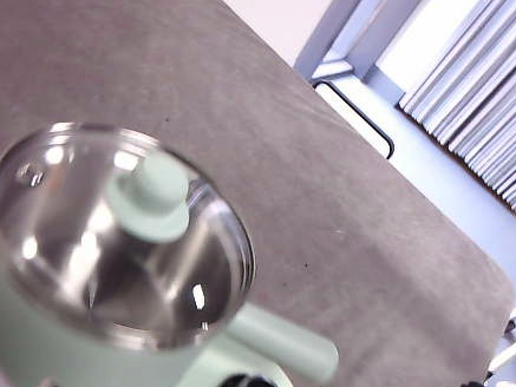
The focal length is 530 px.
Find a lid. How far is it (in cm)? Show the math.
Location: (111, 231)
Edges: (1, 158), (232, 314)
Apparent size = sqrt((232 - 1)^2 + (314 - 158)^2) = 279 px
Actual size: about 15.2 cm
Depth = focal length * actual size / apparent size = 530 * 15.2 / 279 = 28.9 cm
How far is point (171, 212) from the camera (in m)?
0.297
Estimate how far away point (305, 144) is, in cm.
79.3
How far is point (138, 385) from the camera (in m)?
0.308
